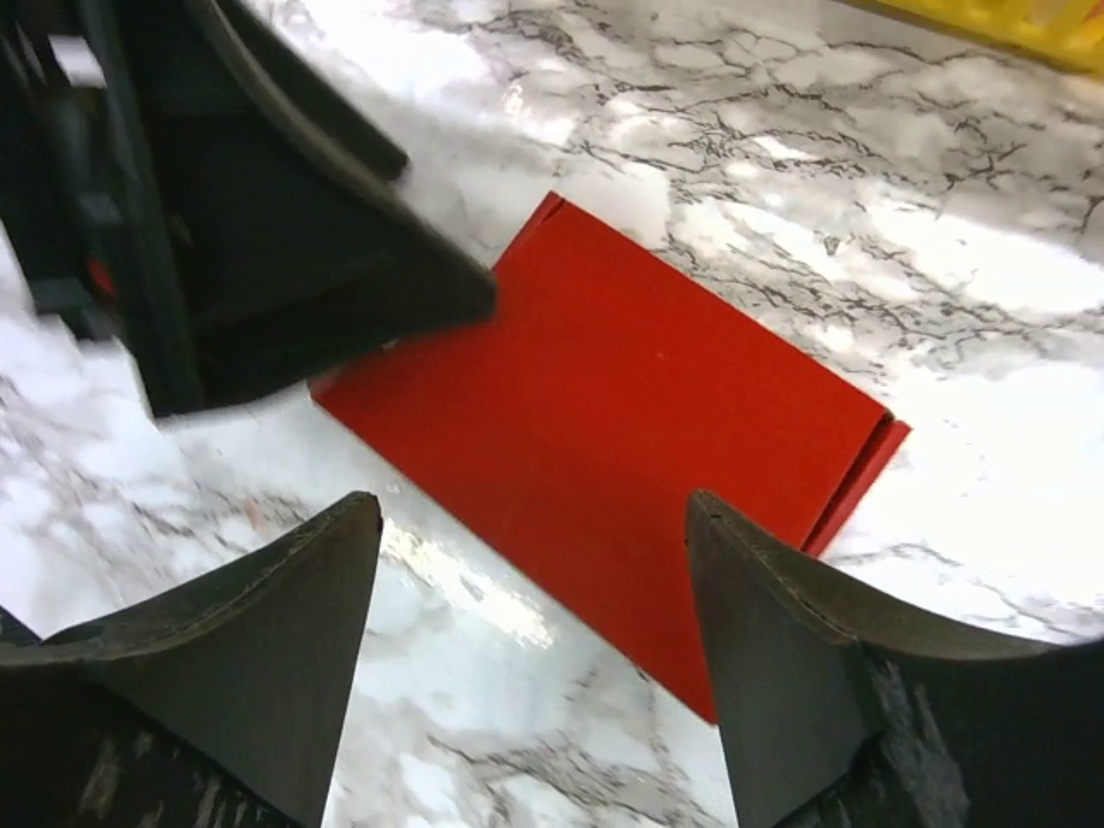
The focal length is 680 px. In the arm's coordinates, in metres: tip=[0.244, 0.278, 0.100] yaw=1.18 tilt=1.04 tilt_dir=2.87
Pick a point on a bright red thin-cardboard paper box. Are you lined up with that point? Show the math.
Bright red thin-cardboard paper box: pixel (564, 423)
Spot straight below the gripper: (562, 510)
Offset right in the image ≈ 0.000 m
Offset up in the image ≈ 0.025 m
Image right, in the arm's axes = (cos(yaw), sin(yaw)) = (cos(1.18), sin(1.18)) = (0.381, 0.925)
Image up, in the arm's axes = (-sin(yaw), cos(yaw)) = (-0.925, 0.381)
Move = offset right * image right + offset up * image up = 0.000 * (0.381, 0.925) + 0.025 * (-0.925, 0.381) = (-0.023, 0.010) m
New position = tip + move = (0.244, 0.278) + (-0.023, 0.010) = (0.221, 0.288) m
Distance to move = sqrt((-0.023)^2 + 0.010^2) = 0.025 m
Lined up (within 0.02 m)? 0.025 >= 0.02, so no
